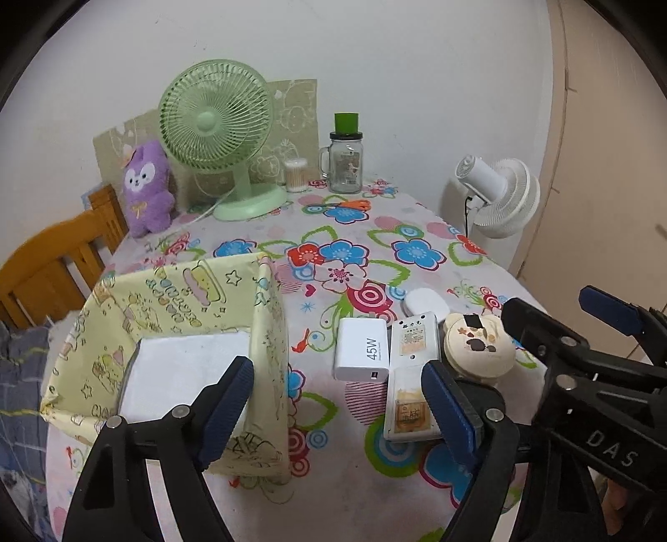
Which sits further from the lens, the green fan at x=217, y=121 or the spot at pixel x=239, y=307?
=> green fan at x=217, y=121
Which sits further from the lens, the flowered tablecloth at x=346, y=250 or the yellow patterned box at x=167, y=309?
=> flowered tablecloth
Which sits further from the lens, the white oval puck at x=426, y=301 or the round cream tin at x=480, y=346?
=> white oval puck
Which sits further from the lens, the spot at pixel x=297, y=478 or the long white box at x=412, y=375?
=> long white box at x=412, y=375
